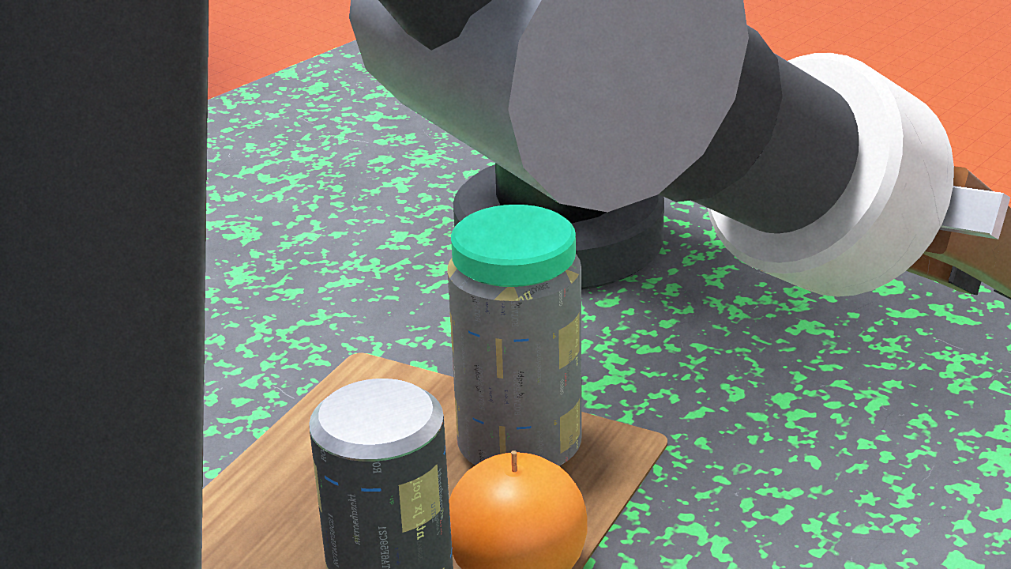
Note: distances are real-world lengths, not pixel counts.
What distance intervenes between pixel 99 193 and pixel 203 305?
0.05m

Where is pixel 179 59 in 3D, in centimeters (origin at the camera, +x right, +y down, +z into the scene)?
(-6.9, -4.8, 30.4)

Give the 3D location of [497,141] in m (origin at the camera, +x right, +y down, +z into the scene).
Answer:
(-0.002, -0.034, 0.342)

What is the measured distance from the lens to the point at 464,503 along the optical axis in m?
0.64

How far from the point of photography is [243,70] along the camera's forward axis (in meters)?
3.21

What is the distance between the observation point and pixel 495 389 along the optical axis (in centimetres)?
70.7

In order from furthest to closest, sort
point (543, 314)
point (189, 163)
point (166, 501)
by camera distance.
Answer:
point (543, 314) → point (166, 501) → point (189, 163)

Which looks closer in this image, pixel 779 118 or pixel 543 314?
pixel 779 118

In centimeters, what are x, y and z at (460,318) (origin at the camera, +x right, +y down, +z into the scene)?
(-2.2, 1.7, 70.0)

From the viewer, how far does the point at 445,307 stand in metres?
0.90

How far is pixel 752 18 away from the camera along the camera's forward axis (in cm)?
340.7

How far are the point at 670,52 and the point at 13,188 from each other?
155mm

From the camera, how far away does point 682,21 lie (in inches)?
13.59

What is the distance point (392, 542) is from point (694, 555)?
0.19 m

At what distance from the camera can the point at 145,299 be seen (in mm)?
320

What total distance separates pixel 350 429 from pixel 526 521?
115 millimetres

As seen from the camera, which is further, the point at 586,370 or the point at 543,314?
the point at 586,370

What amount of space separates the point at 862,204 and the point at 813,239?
0.75 inches

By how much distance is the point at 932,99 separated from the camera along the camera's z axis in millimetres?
2957

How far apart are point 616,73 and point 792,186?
102mm

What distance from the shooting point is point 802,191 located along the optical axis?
16.72 inches

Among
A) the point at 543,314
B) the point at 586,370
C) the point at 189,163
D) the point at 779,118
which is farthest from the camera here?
the point at 586,370
